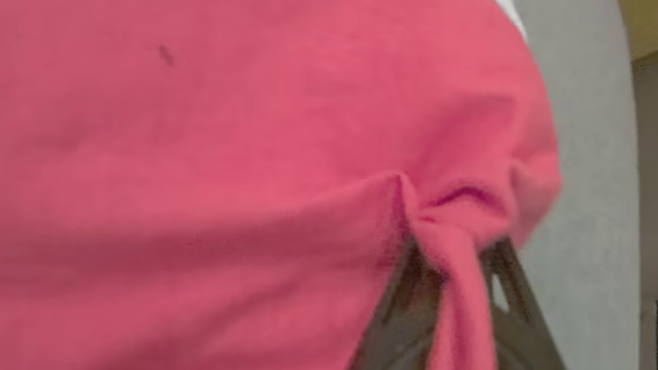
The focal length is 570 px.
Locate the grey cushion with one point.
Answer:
(571, 78)

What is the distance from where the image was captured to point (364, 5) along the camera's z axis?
0.20 metres

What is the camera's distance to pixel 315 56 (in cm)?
18.5

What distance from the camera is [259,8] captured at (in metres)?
0.18

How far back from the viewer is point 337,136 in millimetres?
172

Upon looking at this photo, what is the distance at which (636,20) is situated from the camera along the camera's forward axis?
0.43 m

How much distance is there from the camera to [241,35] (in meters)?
0.18
